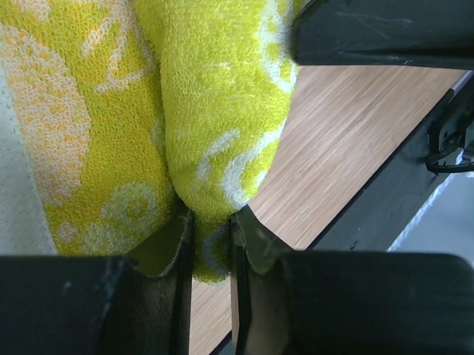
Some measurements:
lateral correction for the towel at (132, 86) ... Left.
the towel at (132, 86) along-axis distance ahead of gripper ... 0.014m.
